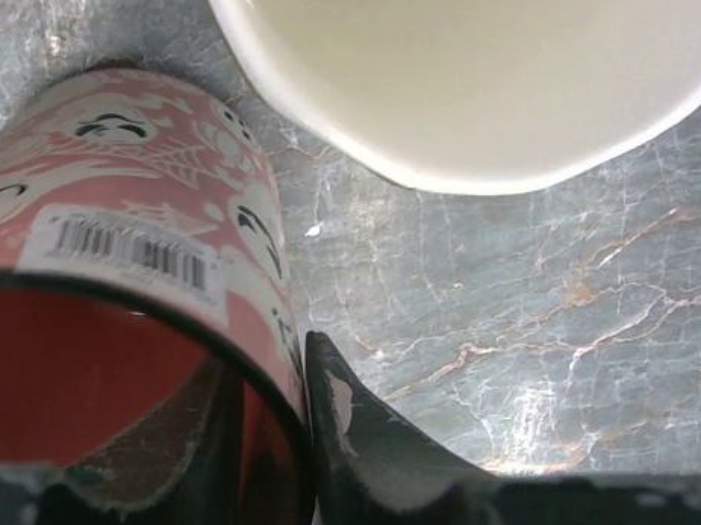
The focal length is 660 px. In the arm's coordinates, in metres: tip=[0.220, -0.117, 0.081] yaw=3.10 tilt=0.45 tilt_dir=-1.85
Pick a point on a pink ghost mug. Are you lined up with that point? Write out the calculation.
Pink ghost mug: pixel (81, 273)
Where the gripper would land: (272, 348)
Error right in the image ≈ -0.030 m
Error up in the image ≈ 0.043 m
Image right, in the arm's axes = (cos(yaw), sin(yaw)) = (cos(3.10), sin(3.10)) = (-0.999, 0.042)
Image up, in the arm's axes = (-sin(yaw), cos(yaw)) = (-0.042, -0.999)
Move = error right × image right + error up × image up = -0.030 × (-0.999, 0.042) + 0.043 × (-0.042, -0.999) = (0.028, -0.044) m
New position = tip + move = (0.220, -0.117) + (0.028, -0.044) = (0.248, -0.161) m
Distance to move = √(0.028² + (-0.044)²) = 0.052 m
Lined up (within 0.02 m)? 0.052 ≥ 0.02, so no
